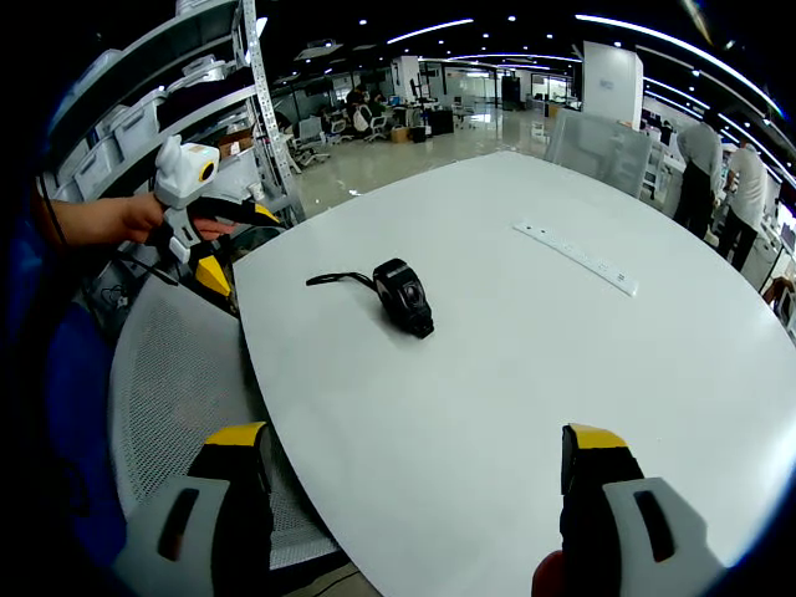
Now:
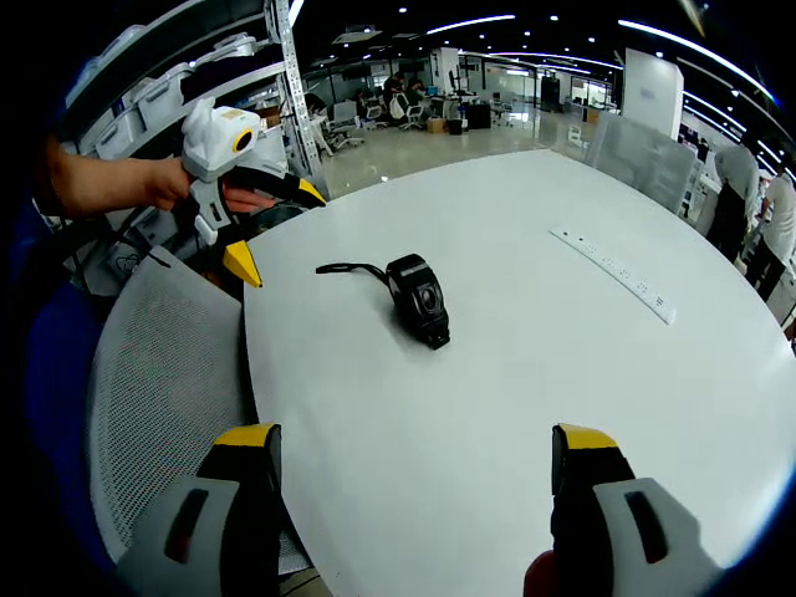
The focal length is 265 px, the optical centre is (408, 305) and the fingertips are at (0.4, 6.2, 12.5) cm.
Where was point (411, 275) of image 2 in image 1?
[395, 276]
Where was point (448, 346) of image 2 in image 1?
[433, 334]
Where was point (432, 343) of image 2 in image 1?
[419, 333]
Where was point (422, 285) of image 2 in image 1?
[406, 283]
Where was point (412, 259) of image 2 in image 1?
[395, 262]
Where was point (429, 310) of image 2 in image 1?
[414, 304]
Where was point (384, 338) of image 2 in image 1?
[376, 335]
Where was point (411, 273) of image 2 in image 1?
[395, 274]
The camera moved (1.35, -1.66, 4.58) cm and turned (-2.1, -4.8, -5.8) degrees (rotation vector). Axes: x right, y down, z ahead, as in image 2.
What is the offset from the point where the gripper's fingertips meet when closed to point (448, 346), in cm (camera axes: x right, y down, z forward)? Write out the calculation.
Match in image 1: (433, 334)
Lens distortion: small
Without the rotation = (433, 334) rotated by (2.1, 4.8, 5.8) degrees = (453, 328)
Disparity in y = 328 - 346 = -18 px
Pixels from centre = 328 - 305 = 23 px
Depth = (focal length × move down - pixels from centre × move ahead) / disparity = (265 × (-1.66) - 23 × 4.58) / (-18) = (-439.9 - 105.34) / (-18) = -545.24 / (-18) = 30.3 cm
Right of the camera ≈ 4.7 cm
Down from the camera ≈ 4.8 cm
From the fingertips = (right, down, depth) - fingertips = (4.7, 4.8, 30.3) - (0.4, 6.2, 12.5) = (4.3, -1.4, 17.8) cm
Between the fingers? no
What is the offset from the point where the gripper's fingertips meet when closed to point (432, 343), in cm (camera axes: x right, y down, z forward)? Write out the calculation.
Match in image 1: (419, 333)
Lens distortion: small
Without the rotation = (419, 333) rotated by (2.1, 4.8, 5.8) degrees = (439, 325)
Disparity in y = 325 - 343 = -18 px
Pixels from centre = 325 - 305 = 20 px
Depth = (focal length × move down - pixels from centre × move ahead) / disparity = (265 × (-1.66) - 20 × 4.58) / (-18) = (-439.9 - 91.6) / (-18) = -531.5 / (-18) = 29.5 cm
Right of the camera = (x - centre x) × depth / focal length = (432 - 408) × 29.5 / 265 = 2.7 cm
Down from the camera = (y - centre y) × depth / focal length = (343 - 305) × 29.5 / 265 = 4.2 cm
From the fingertips = (right, down, depth) - fingertips = (2.7, 4.2, 29.5) - (0.4, 6.2, 12.5) = (2.3, -2.0, 17.0) cm
Between the fingers? no
